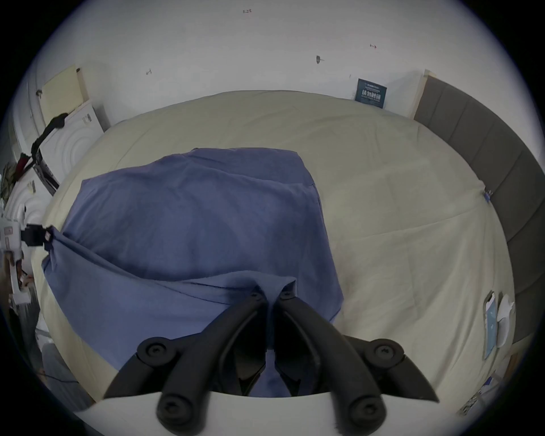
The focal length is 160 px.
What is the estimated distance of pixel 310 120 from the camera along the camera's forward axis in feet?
1.155

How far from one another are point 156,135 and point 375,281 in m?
0.604

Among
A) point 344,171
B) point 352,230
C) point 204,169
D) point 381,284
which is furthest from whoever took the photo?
point 344,171

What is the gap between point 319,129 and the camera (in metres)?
0.318

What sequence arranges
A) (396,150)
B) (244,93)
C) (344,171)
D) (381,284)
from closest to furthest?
(381,284)
(344,171)
(396,150)
(244,93)

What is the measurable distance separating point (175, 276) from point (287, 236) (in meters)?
0.136

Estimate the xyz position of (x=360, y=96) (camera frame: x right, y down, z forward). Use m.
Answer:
(0.474, -0.655, 0.617)

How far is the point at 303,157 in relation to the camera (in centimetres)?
25.2

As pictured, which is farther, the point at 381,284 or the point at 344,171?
the point at 344,171

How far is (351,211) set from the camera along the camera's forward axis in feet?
0.627

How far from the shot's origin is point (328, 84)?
60.9cm

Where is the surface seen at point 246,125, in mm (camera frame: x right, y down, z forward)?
(-62, -217, 335)

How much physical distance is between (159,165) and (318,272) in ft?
0.924

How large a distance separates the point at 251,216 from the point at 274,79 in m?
0.830

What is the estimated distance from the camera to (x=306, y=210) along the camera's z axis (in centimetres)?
18.3

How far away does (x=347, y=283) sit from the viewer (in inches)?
5.65

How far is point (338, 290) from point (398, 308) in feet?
0.260

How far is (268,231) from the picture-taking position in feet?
0.575

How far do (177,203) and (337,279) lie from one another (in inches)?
8.41

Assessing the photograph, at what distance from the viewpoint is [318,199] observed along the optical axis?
0.642 feet

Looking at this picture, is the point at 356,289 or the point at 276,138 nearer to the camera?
the point at 356,289

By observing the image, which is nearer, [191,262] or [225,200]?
[191,262]

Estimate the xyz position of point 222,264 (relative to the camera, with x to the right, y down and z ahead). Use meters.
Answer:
(-0.053, 0.049, 0.161)
